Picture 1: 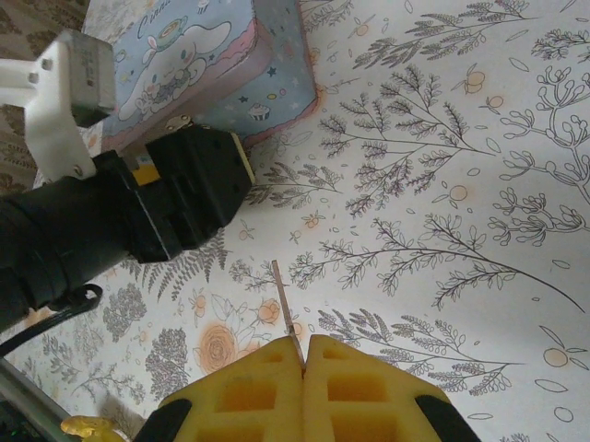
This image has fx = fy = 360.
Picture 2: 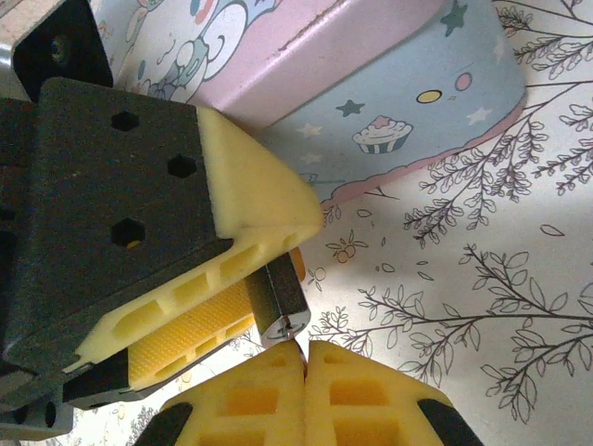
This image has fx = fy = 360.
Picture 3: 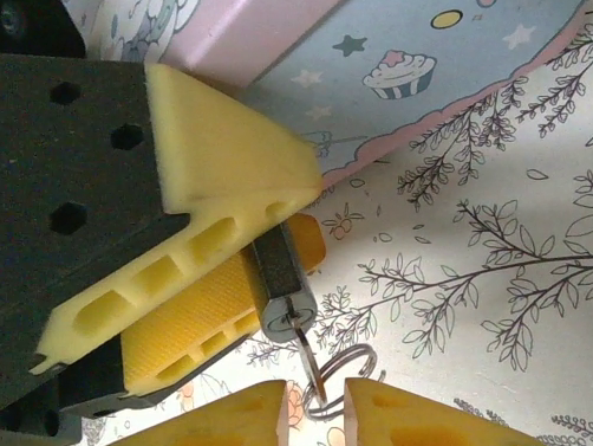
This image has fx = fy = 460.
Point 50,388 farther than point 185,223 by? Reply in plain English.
0.028 metres farther.

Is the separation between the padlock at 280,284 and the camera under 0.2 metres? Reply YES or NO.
YES

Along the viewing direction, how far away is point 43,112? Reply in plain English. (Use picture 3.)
About 0.084 metres.

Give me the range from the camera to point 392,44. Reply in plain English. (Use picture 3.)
0.101 metres from the camera.

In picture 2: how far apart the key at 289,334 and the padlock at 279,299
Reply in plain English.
My estimate is 0.013 metres.

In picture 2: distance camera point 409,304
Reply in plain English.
Roughly 0.121 metres from the viewpoint.

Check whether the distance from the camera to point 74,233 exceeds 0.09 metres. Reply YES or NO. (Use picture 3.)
NO

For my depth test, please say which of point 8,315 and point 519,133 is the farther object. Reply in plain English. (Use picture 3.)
Point 519,133 is farther.

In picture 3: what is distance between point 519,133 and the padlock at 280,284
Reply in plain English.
Somewhere around 0.080 metres.

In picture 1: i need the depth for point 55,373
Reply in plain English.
Looks like 0.405 metres.

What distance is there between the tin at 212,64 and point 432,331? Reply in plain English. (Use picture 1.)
approx 0.205 metres

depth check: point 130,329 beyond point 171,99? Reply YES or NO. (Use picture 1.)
YES

